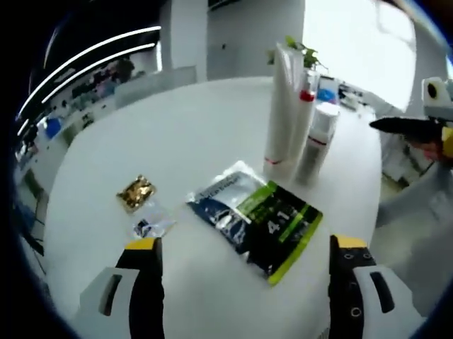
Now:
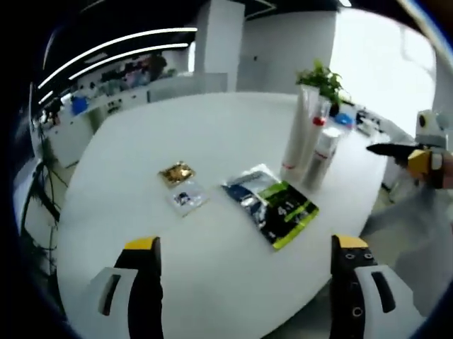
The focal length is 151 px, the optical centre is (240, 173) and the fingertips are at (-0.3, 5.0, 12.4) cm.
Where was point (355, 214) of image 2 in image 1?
[362, 211]
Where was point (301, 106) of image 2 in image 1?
[282, 79]
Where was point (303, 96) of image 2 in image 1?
[283, 64]
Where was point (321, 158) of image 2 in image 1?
[318, 145]
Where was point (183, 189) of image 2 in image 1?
[143, 215]
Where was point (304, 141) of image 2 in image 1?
[291, 124]
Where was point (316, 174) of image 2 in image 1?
[312, 167]
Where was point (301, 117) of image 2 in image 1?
[283, 94]
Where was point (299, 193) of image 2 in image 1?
[292, 196]
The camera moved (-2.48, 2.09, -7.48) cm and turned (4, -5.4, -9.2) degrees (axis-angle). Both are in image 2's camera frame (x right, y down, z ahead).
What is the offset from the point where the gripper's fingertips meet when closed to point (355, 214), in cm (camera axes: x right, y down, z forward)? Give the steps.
Match in image 1: (362, 211)
Lens distortion: too large to triangulate
Depth ≈ 23.4 cm
Right of the camera ≈ 23.7 cm
Down from the camera ≈ 8.3 cm
From the fingertips = (right, down, depth) - fingertips = (23.7, 8.3, 23.4) - (-0.3, 5.0, 12.4) = (24.0, 3.3, 11.0) cm
Between the fingers? no
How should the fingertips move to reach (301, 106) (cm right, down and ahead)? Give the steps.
Match in image 1: (282, 79)
Lens distortion: too large to triangulate
Depth ≈ 20.3 cm
Right of the camera ≈ 9.4 cm
Down from the camera ≈ -10.4 cm
From the fingertips = (right, down, depth) - fingertips = (9.4, -10.4, 20.3) - (-0.3, 5.0, 12.4) = (9.7, -15.4, 7.9) cm
Between the fingers? no
